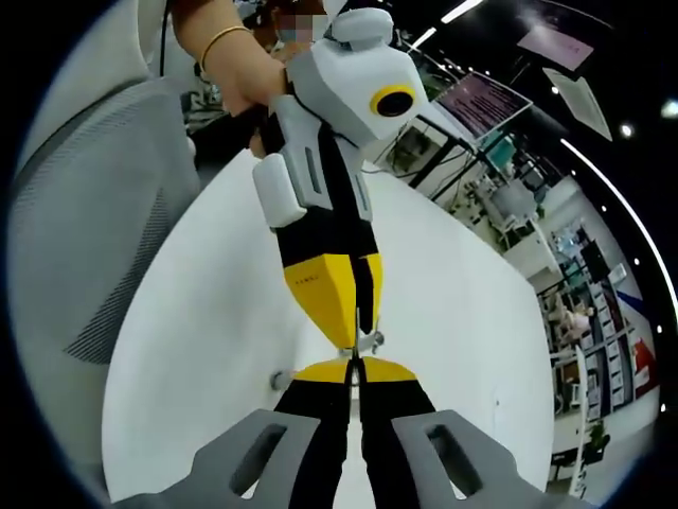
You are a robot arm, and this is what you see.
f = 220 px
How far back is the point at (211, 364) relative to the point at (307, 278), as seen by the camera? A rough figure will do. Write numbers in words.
fifty-seven millimetres
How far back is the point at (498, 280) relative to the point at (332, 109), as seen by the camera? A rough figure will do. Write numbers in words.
four hundred fifty millimetres
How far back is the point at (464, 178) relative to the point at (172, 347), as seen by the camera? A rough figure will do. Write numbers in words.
one thousand six hundred seventy millimetres
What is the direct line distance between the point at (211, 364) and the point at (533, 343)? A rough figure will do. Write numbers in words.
eight hundred forty-eight millimetres
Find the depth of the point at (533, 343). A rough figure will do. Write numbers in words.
five hundred twenty-seven millimetres
